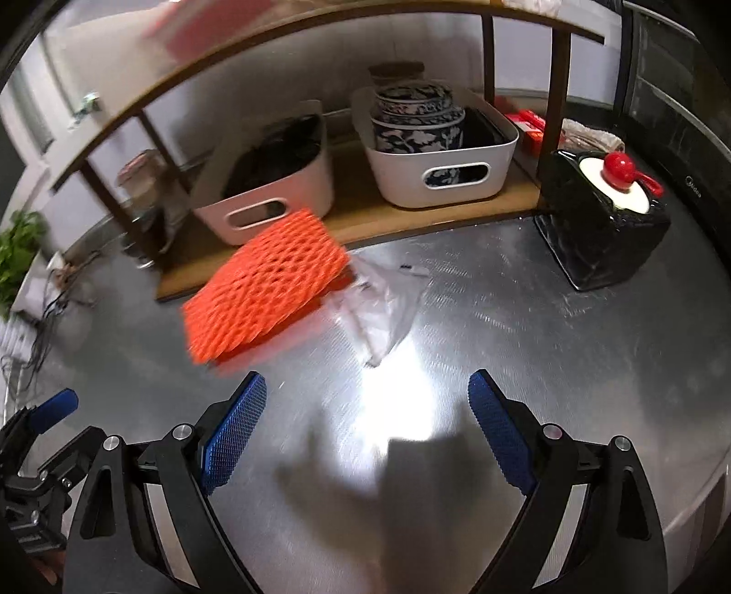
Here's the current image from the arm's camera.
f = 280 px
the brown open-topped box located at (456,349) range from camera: No brown open-topped box in this image.
the spot at (437,220)–the spot at (411,379) distance: 5.5 inches.
black box pixel: (599,233)
the spot at (210,303) z-depth: 7.8 inches.
